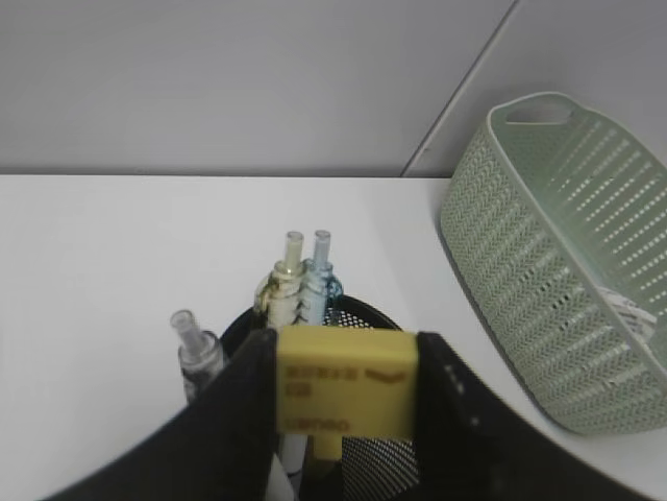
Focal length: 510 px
> For this image, is the camera closer to the pen holder located at (355, 313) or not, when compared with the surface at (441, 157)?
Yes
> Determine whether the surface at (645, 114) is positioned at a distance of less than 8.3 inches from the camera.
No
> Which is closer to the camera if you compare the surface at (539, 232) and the surface at (573, 54)?
surface at (539, 232)
> In this picture, how far from the camera is the surface at (144, 371), in inches? Digits only.
9.5
> What's the range from the camera to the surface at (27, 64), in inches? Digits only.
9.4
> What's the straight distance from the pen holder located at (355, 313) over to the surface at (27, 64), in inches? Digits only.
7.5
> Give me the direct distance from the surface at (517, 275) to the surface at (539, 232). (Unit: inches) Digits only.
1.3
> What's the straight distance from the surface at (645, 114) over to the surface at (144, 371), in inches? Digits only.
17.1
